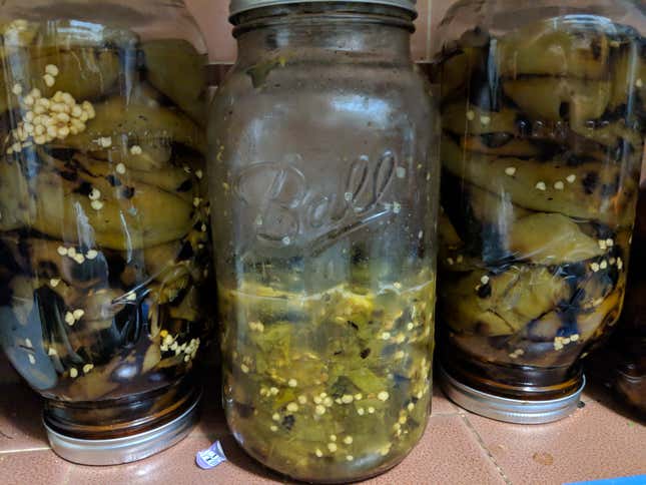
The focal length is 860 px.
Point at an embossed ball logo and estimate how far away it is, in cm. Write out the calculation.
Position in the image: (314, 202)
Opposite edges: (246, 206), (389, 190)
Size in the image = √((389 − 246)² + (206 − 190)²) = 144 px
True size ≈ 7.2 cm
Distance = focal length × true size / size in the image = 860 × 7.2 / 144 = 43.0 cm
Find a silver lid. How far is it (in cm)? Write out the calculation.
Position in the image: (123, 444)
Opposite edges: (57, 454), (191, 428)
Size in the image = √((191 − 57)² + (454 − 428)²) = 136 px
True size ≈ 7.8 cm
Distance = focal length × true size / size in the image = 860 × 7.8 / 136 = 49.3 cm
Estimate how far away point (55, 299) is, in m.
0.45
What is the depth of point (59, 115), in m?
0.43
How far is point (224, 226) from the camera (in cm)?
45.7
